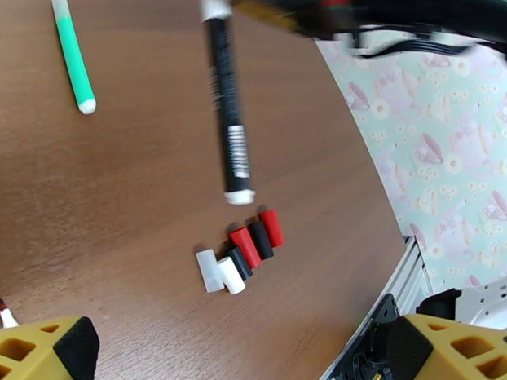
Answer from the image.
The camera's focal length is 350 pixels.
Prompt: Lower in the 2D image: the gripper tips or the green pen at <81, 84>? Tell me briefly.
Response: In the 2D image, the gripper tips appear lower than the green pen at <81, 84>.

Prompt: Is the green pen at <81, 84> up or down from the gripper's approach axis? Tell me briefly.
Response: Move the gripper up.

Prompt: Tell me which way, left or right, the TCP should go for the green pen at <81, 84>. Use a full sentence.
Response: To grasp the green pen at <81, 84>, the jaws have to slide left.

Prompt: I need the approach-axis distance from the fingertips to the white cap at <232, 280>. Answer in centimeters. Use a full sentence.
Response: The along-axis distance from the fingertips to the white cap at <232, 280> works out to 15cm.

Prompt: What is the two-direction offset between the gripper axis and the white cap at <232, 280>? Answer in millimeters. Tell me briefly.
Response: Shift 14mm to the left and 134mm down.

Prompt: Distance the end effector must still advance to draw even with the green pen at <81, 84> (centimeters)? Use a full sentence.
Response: The axial distance from the jaws to the green pen at <81, 84> is 20cm.

